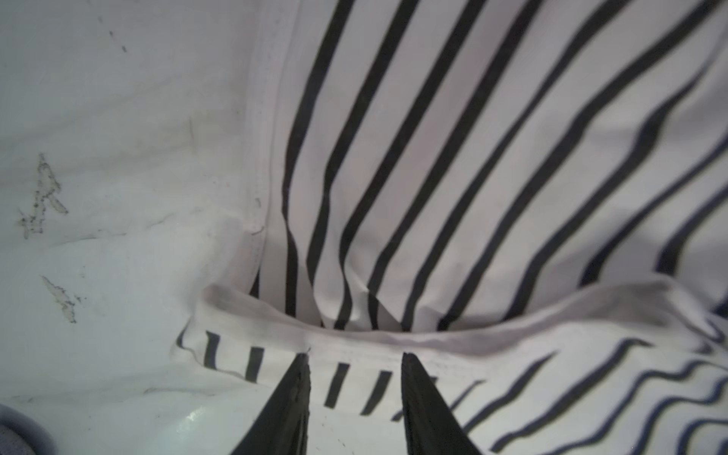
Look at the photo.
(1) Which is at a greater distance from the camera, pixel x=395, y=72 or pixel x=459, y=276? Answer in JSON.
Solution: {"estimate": "pixel x=459, y=276"}
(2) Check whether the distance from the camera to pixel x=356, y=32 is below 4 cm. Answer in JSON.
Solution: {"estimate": false}
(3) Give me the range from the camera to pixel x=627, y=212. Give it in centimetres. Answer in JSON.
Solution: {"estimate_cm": 9.1}
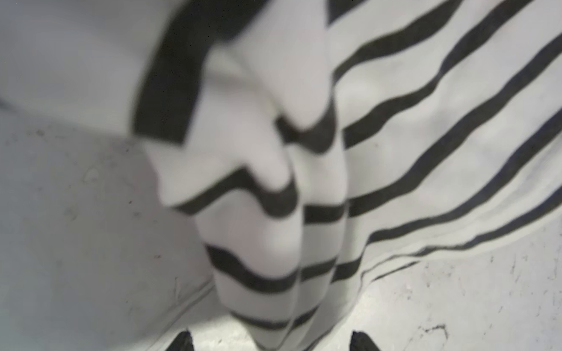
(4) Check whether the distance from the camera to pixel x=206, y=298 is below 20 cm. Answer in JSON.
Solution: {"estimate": true}
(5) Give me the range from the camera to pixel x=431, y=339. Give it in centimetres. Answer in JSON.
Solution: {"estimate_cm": 13.8}
